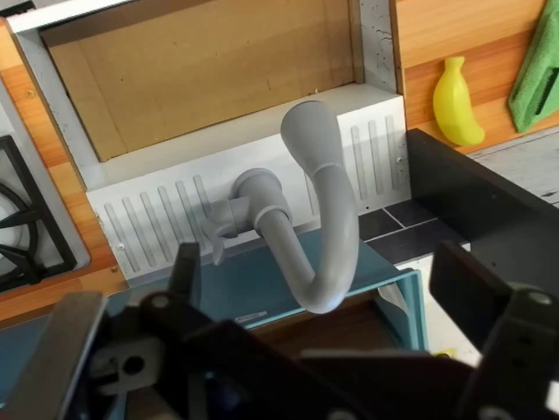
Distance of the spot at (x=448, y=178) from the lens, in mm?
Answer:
402
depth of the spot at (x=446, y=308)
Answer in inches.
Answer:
6.0
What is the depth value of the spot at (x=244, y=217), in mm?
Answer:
376
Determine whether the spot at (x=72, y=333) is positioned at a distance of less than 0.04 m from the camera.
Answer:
No
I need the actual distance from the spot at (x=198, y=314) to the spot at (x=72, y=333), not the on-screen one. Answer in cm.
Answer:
3.0
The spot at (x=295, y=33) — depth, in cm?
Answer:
46.7
